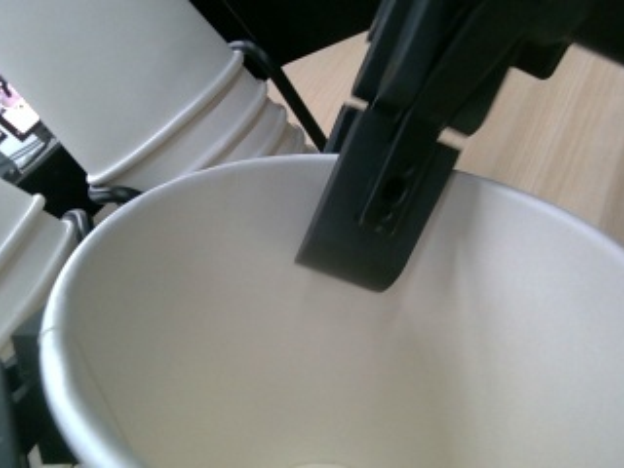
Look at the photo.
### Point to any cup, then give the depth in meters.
column 468, row 342, 0.097 m

